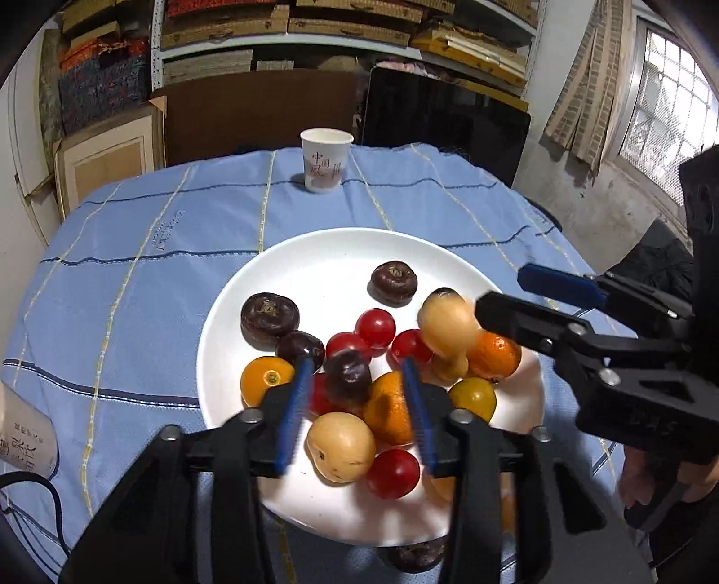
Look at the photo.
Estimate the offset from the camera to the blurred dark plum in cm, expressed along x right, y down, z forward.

(-0.3, 4.1, 14.1)

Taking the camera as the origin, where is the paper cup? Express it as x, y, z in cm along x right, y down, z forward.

(-3.8, -18.0, 33.3)

